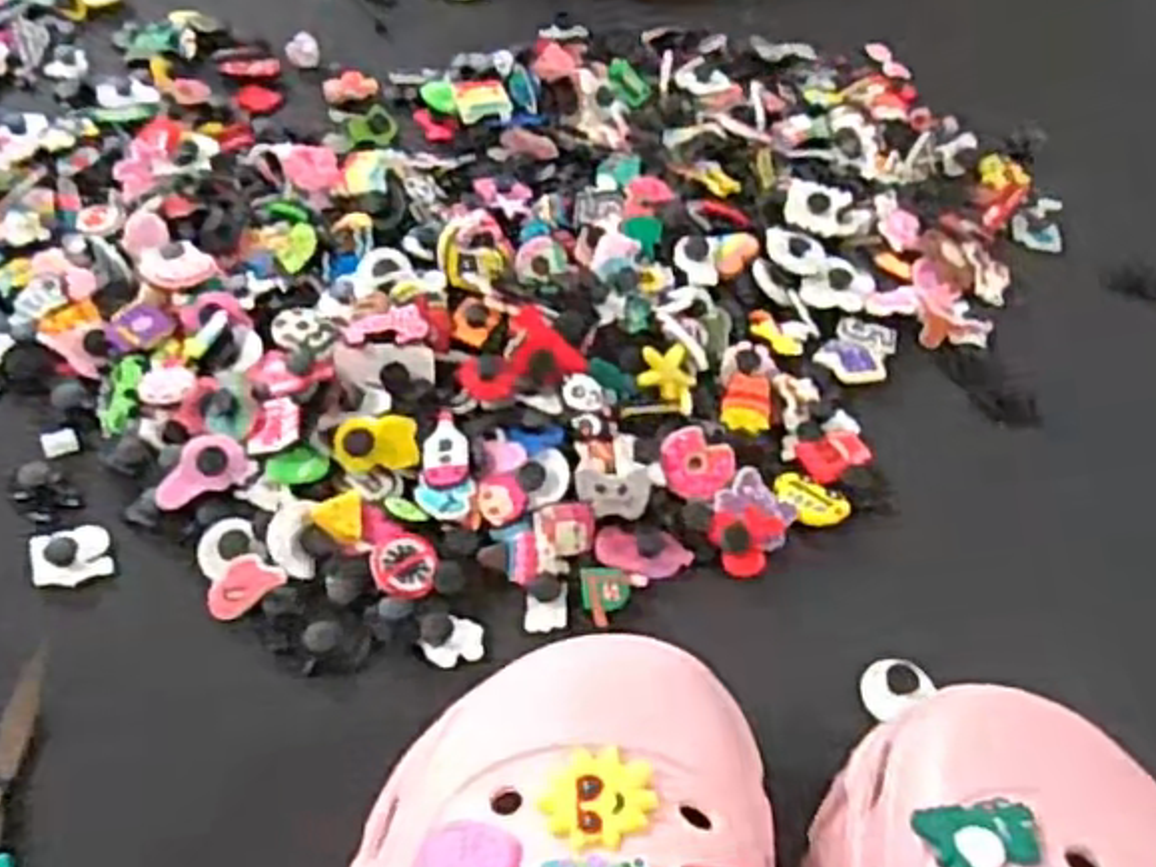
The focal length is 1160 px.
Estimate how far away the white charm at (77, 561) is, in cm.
41.5
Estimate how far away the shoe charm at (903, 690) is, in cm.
39.9
